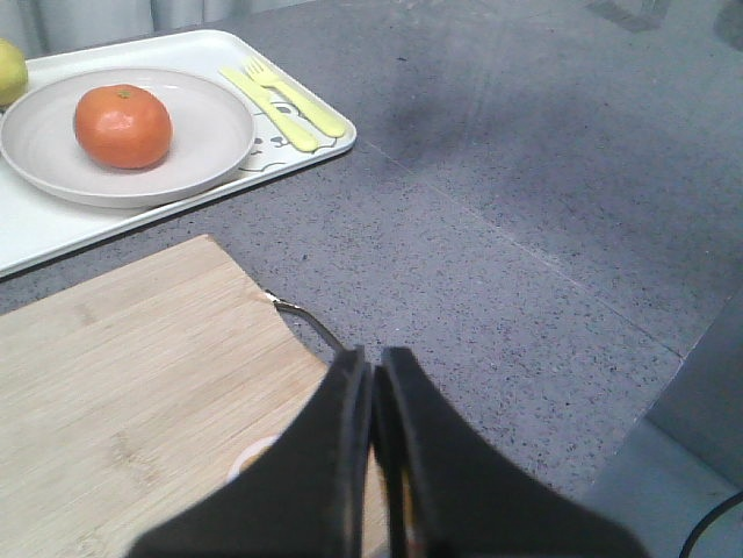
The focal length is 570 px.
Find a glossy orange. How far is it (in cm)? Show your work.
Location: (122, 122)
Edges: (123, 84), (123, 167)
Apparent span = 167 - 84 = 83 px
Real span ~ 6.6 cm
Distance from the camera = focal length * real span / apparent span = 570 * 6.6 / 83 = 45.3 cm
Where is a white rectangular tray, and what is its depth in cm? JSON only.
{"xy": [42, 227], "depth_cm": 41.4}
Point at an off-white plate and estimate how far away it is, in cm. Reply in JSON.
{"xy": [213, 121], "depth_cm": 54.6}
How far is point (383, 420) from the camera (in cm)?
10.7
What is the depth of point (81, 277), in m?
0.392
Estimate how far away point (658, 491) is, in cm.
108.9
